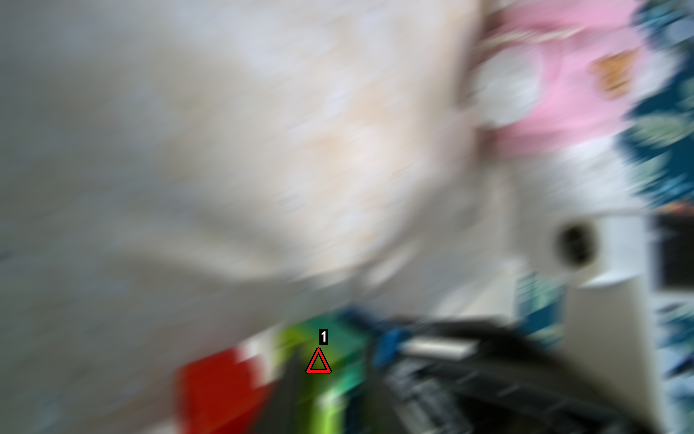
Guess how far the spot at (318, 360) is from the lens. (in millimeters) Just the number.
91
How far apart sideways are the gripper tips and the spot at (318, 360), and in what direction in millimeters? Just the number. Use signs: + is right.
-6
